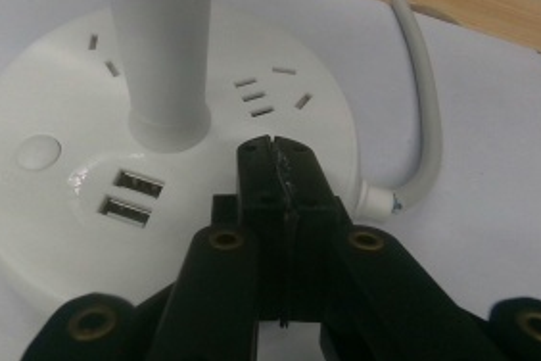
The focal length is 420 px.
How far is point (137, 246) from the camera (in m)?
0.104
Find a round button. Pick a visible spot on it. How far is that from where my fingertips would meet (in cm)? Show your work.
Where the fingertips would meet: pixel (262, 177), depth ≈ 11.2 cm
Round button: pixel (37, 154), depth ≈ 11.7 cm
Ahead = object depth − fingertip depth = 11.7 − 11.2 = 0.5 cm
Right of the fingertips ≈ -6.3 cm
Down from the fingertips ≈ -0.6 cm
Distance = √(ahead² + right² + down²) = √(0.5² + (-6.3)² + (-0.6)²) = 6.3 cm
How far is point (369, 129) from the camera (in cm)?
16.7
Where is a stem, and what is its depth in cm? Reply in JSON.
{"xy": [160, 29], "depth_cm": 8.6}
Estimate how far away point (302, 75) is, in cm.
14.0
